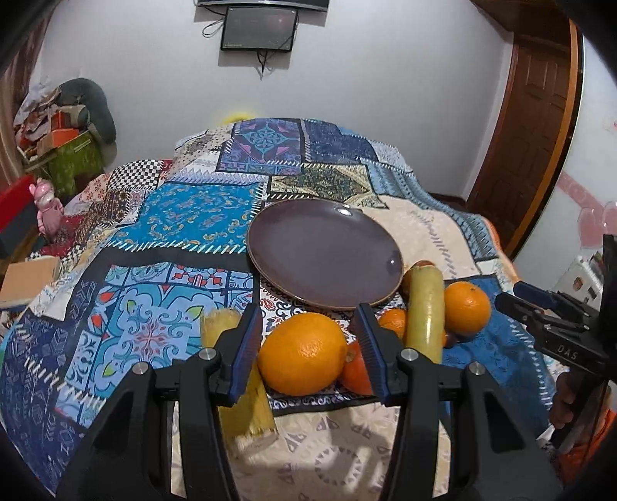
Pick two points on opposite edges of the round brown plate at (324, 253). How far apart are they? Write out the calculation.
Physical size ≈ 18.9 cm
Edge pixels: (247, 237), (402, 270)
Apparent size = √((402 - 247)² + (270 - 237)²) = 158 px
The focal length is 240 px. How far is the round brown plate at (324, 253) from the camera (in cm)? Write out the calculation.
Depth = focal length · physical size / apparent size = 240 · 18.9 / 158 = 28.7 cm
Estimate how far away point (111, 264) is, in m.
0.216
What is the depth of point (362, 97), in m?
1.278
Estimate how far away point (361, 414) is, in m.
0.140
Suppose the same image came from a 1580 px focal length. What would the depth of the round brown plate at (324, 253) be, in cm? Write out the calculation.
Depth = focal length · physical size / apparent size = 1580 · 18.9 / 158 = 189.0 cm
